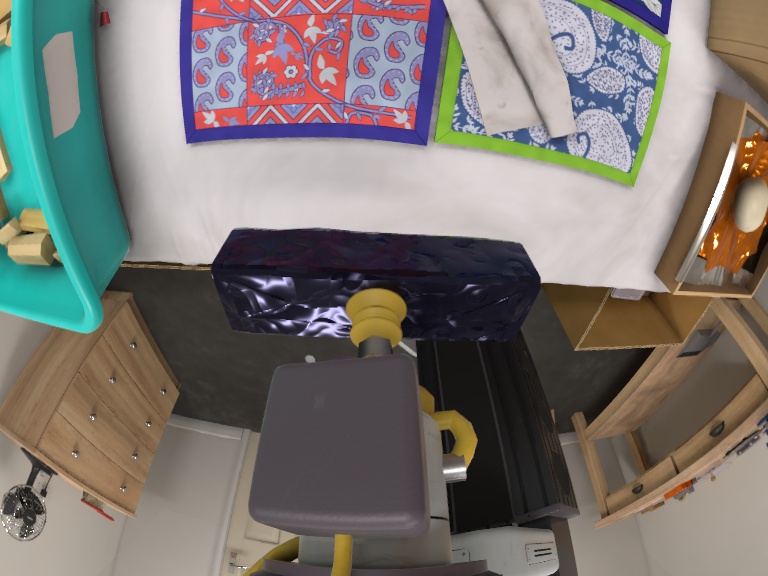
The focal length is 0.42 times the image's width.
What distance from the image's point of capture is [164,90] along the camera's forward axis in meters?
0.197

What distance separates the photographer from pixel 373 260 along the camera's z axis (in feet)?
0.417

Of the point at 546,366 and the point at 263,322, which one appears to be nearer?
the point at 263,322

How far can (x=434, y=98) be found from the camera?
215mm

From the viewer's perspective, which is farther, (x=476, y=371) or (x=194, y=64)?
(x=476, y=371)

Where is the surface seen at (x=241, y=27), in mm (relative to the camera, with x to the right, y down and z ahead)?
(-106, -194, 172)

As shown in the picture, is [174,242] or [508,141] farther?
[174,242]

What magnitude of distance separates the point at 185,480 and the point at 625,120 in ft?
8.742

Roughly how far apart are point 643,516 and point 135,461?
11.057ft

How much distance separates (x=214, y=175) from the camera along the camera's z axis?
0.250 m

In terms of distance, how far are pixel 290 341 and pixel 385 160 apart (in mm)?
1373

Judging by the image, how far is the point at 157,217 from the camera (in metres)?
0.273

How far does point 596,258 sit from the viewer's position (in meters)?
0.299

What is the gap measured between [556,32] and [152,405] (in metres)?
2.101

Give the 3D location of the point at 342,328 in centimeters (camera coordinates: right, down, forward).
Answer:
(-1.8, 1.8, 14.2)

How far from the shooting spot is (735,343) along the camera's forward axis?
1075 mm

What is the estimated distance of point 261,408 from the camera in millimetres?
1908

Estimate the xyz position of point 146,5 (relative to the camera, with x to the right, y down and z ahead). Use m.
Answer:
(-0.197, -0.235, 0.144)

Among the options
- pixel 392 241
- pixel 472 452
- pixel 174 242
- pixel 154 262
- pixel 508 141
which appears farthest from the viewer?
pixel 154 262

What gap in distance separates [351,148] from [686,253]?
1.204 ft

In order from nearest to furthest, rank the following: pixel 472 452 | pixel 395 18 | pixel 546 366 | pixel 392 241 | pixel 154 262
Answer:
pixel 472 452
pixel 392 241
pixel 395 18
pixel 154 262
pixel 546 366

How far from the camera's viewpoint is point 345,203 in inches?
10.65

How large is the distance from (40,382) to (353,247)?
5.542 feet
